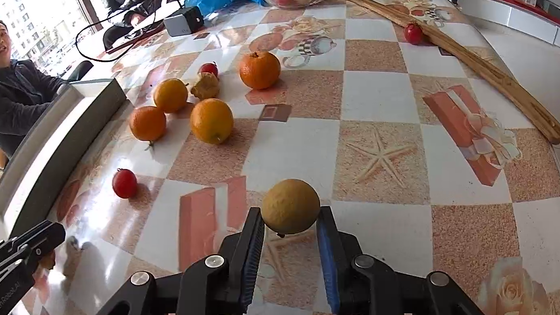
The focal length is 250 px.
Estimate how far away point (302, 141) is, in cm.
17.4
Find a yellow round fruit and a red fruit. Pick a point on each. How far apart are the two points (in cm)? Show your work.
Yellow round fruit: at (291, 205), depth ≈ 10.1 cm
Red fruit: at (414, 32), depth ≈ 22.3 cm
Gap across the image ≈ 20.0 cm
Depth gap = 22.3 - 10.1 = 12.2 cm
Straight-line distance = sqrt(gap across the image^2 + depth gap^2) = sqrt(20.0^2 + 12.2^2) = 23.4 cm
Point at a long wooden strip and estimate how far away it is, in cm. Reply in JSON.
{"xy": [469, 60], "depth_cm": 18.9}
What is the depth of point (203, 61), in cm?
28.1
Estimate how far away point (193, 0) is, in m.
0.369
